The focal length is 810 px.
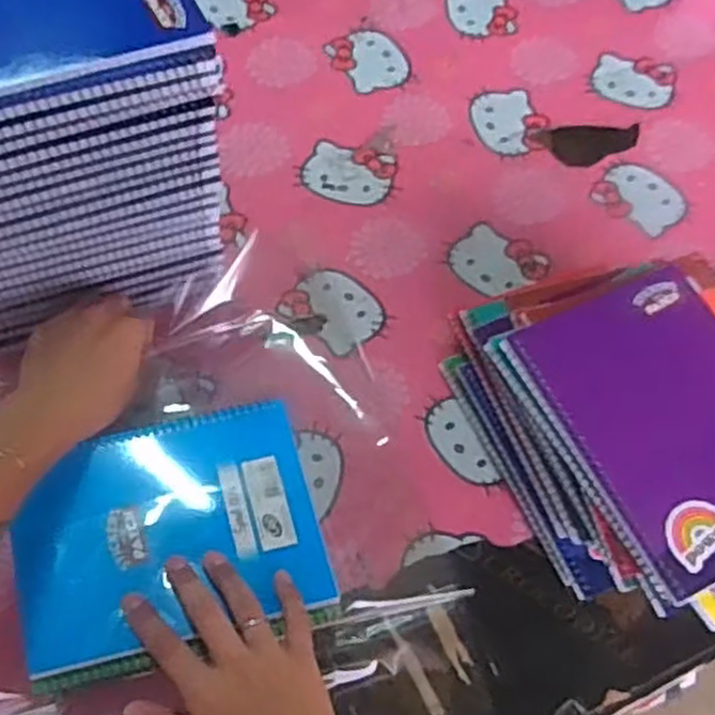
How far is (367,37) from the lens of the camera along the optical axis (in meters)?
0.863

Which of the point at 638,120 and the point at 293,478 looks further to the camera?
the point at 638,120

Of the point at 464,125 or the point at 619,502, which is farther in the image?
the point at 464,125

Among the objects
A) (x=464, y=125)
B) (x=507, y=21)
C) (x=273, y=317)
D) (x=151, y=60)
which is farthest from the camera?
(x=507, y=21)

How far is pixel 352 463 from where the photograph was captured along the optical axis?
0.639m

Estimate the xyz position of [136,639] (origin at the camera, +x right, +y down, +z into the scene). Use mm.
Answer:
(-139, 177, 485)

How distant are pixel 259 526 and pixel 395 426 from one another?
164 millimetres

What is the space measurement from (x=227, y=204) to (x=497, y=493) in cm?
34.9

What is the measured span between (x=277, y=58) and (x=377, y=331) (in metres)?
0.326

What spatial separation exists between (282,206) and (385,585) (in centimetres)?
35.2

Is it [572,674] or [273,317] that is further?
[273,317]

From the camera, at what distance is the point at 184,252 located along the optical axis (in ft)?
2.063

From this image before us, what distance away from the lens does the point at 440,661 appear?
57.6cm

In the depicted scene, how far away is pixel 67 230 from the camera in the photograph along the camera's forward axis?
557 millimetres

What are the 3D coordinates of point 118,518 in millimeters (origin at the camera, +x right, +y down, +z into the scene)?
(-163, 110, 528)

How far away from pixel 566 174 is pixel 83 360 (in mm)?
504

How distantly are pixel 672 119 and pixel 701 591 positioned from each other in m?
0.526

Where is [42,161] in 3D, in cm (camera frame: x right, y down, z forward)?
(-19.7, -12.0, 49.6)

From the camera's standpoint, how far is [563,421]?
54.2cm

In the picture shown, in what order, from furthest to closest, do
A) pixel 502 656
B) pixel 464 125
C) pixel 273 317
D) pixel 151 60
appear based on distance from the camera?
pixel 464 125 > pixel 273 317 > pixel 502 656 > pixel 151 60

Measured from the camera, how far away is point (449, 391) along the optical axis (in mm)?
674

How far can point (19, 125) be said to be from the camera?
0.467 meters

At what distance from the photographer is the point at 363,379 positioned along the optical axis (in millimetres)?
671
